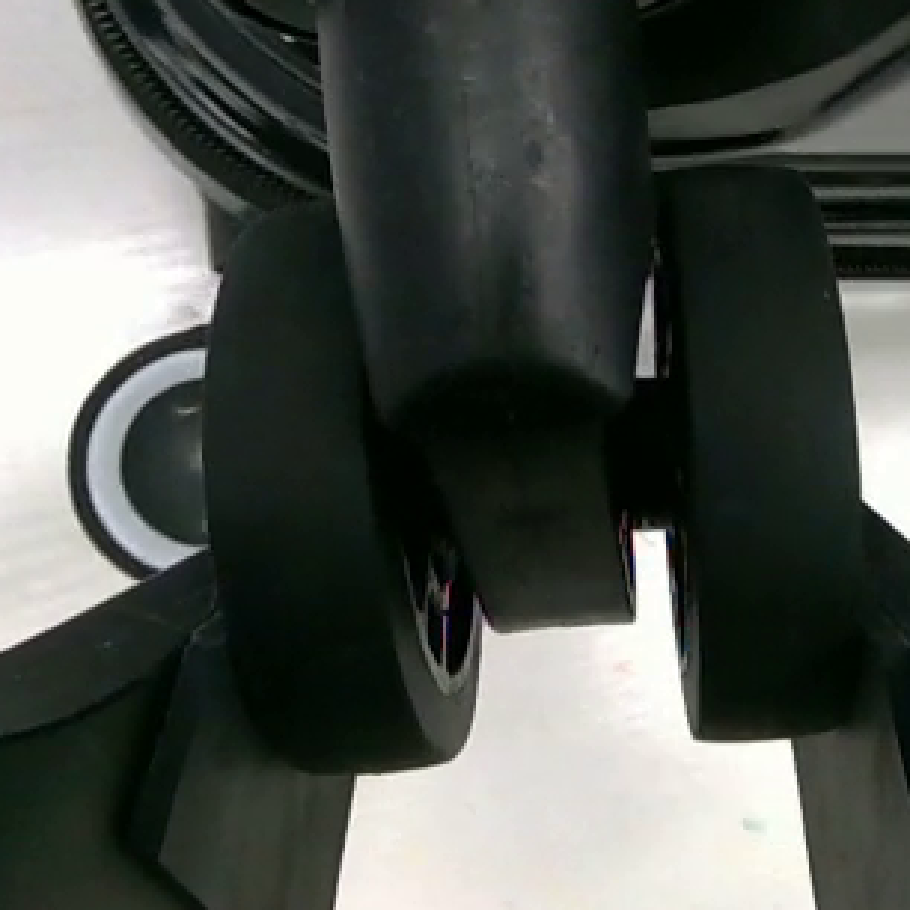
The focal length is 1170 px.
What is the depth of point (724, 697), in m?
0.095
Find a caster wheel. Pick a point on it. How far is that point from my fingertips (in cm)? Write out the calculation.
Where the fingertips would meet: at (581, 461), depth ≈ 14.9 cm
Caster wheel: at (352, 614), depth ≈ 8.9 cm
Forward = object depth - fingertip depth = 8.9 - 14.9 = -6.0 cm
Right of the fingertips ≈ -1.5 cm
Down from the fingertips ≈ 0.5 cm
Straight-line distance = √(forward² + right² + down²) = √((-6.0)² + (-1.5)² + 0.5²) = 6.2 cm
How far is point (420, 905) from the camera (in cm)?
28.8
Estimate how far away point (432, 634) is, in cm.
10.0
